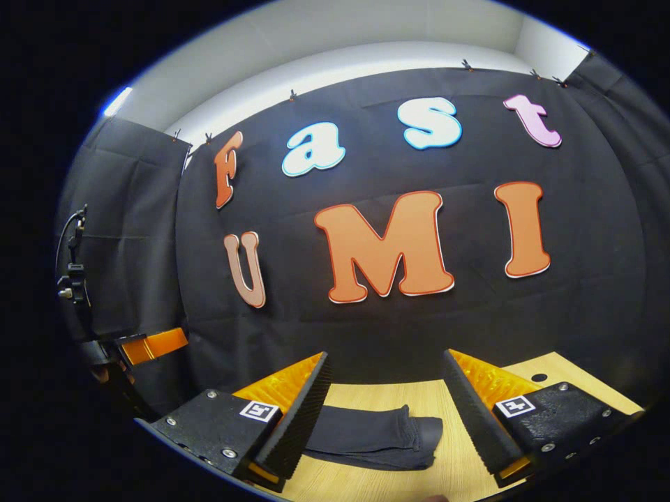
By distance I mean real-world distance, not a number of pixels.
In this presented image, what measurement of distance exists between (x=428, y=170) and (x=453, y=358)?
0.623 m

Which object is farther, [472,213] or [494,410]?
[472,213]

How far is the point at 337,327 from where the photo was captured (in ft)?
2.288

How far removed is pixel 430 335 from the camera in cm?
59.2

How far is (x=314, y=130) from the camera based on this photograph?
71.2cm

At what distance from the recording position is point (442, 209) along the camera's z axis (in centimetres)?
57.2

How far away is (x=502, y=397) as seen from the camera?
0.183 feet

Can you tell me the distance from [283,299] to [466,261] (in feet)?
2.027

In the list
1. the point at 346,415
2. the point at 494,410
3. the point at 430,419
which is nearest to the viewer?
the point at 494,410

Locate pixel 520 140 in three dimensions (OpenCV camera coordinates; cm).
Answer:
(59.8, -44.7, 46.8)

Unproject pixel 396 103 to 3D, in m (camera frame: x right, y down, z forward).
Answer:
(0.182, -0.603, 0.613)

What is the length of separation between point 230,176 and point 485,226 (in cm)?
97.5

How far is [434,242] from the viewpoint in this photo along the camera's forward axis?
580 millimetres

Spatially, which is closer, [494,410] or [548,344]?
[494,410]

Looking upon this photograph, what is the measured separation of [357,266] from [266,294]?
1.203ft

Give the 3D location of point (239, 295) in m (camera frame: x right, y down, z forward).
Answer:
(-0.394, 0.196, 0.835)

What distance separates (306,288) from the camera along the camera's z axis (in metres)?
0.729

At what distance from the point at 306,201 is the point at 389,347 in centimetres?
60.4

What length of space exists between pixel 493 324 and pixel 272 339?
2.600ft

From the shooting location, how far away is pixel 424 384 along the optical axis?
2.012ft

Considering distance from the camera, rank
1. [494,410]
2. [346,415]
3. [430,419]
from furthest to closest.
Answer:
1. [346,415]
2. [430,419]
3. [494,410]

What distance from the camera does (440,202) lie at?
572mm

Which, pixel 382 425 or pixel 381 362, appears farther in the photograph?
pixel 381 362
